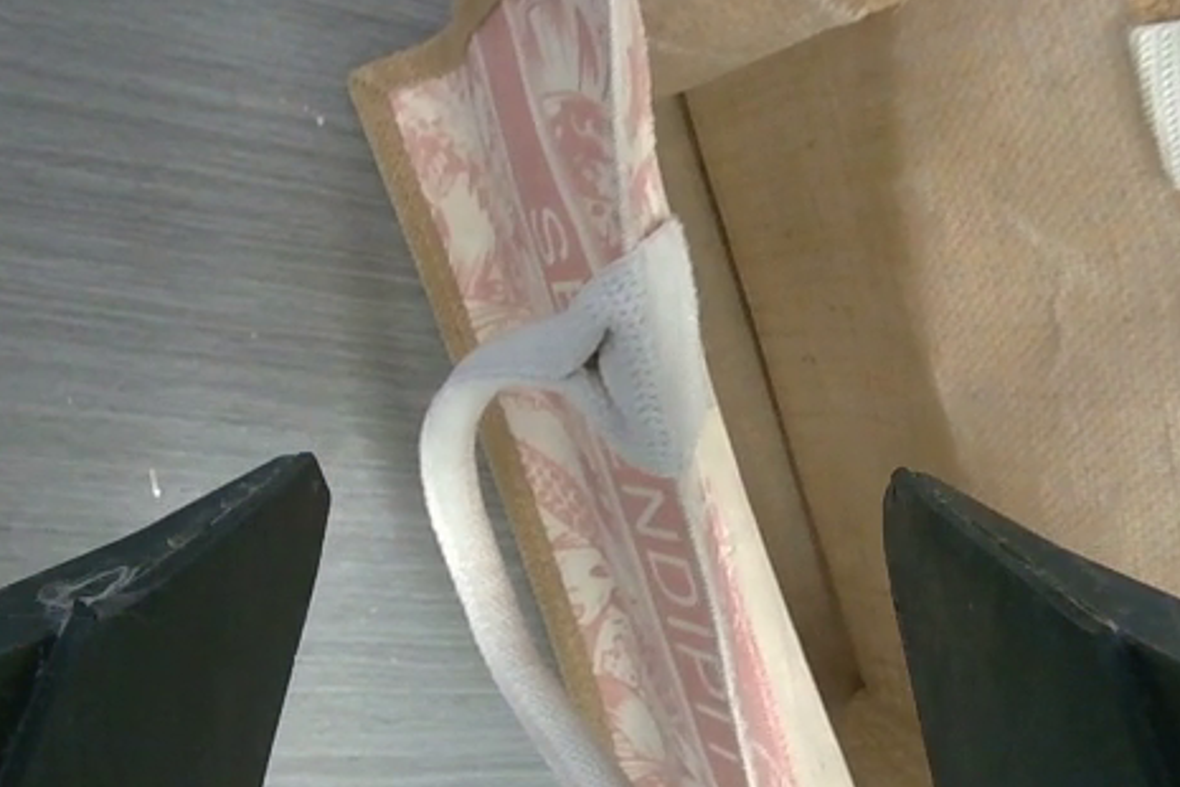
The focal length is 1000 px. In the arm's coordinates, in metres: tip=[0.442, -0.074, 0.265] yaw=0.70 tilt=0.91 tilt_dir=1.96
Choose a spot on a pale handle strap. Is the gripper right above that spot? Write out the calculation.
Pale handle strap: at (597, 354)
Going straight down, the gripper lands at: (373, 391)
Error right in the image ≈ 0.008 m
Error up in the image ≈ 0.019 m
Image right, in the arm's axes = (cos(yaw), sin(yaw)) = (cos(0.70), sin(0.70)) = (0.765, 0.644)
Image up, in the arm's axes = (-sin(yaw), cos(yaw)) = (-0.644, 0.765)
Move = error right · image right + error up · image up = 0.008 · (0.765, 0.644) + 0.019 · (-0.644, 0.765) = (-0.006, 0.020) m
Goal = tip + move = (0.442, -0.074) + (-0.006, 0.020) = (0.436, -0.054) m
Distance to move = √((-0.006)² + 0.020²) = 0.021 m
Lined up (within 0.02 m)? 0.021 ≥ 0.02, so no
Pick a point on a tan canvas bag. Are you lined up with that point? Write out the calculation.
Tan canvas bag: at (963, 87)
Going straight down, the gripper lands at: (373, 391)
Error right in the image ≈ 0.123 m
Error up in the image ≈ 0.087 m
Image right, in the arm's axes = (cos(yaw), sin(yaw)) = (cos(0.70), sin(0.70)) = (0.765, 0.644)
Image up, in the arm's axes = (-sin(yaw), cos(yaw)) = (-0.644, 0.765)
Move = error right · image right + error up · image up = 0.123 · (0.765, 0.644) + 0.087 · (-0.644, 0.765) = (0.038, 0.146) m
Goal = tip + move = (0.442, -0.074) + (0.038, 0.146) = (0.480, 0.072) m
Distance to move = √(0.038² + 0.146²) = 0.151 m
Lined up (within 0.02 m)? 0.151 ≥ 0.02, so no
